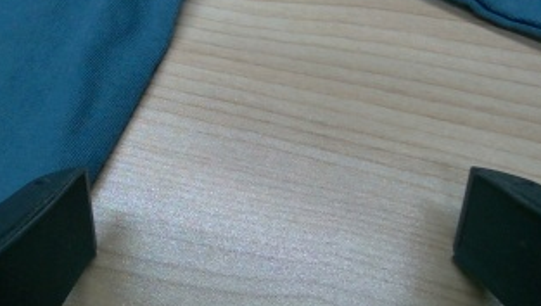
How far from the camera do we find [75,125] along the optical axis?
0.350 feet

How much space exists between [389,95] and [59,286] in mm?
103

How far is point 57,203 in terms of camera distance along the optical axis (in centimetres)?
6.5

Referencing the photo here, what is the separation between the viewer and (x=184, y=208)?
101mm

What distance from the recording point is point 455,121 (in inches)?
4.65

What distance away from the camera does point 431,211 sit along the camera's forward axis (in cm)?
10.5

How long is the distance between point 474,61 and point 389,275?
0.078m

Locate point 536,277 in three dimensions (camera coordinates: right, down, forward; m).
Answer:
(0.047, 0.022, 0.070)

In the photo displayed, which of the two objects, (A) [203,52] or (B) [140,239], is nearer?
(B) [140,239]

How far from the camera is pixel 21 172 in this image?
10.1cm

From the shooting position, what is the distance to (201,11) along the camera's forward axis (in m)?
0.133

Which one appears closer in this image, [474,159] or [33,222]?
[33,222]

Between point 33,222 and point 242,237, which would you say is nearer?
point 33,222

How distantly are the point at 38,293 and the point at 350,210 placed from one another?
0.246 ft

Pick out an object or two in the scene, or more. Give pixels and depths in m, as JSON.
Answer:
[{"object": "desk", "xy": [306, 187], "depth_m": 0.106}]

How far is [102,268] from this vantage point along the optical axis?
9.3cm

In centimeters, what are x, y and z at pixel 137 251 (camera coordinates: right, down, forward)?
(-3.5, 2.6, 9.5)
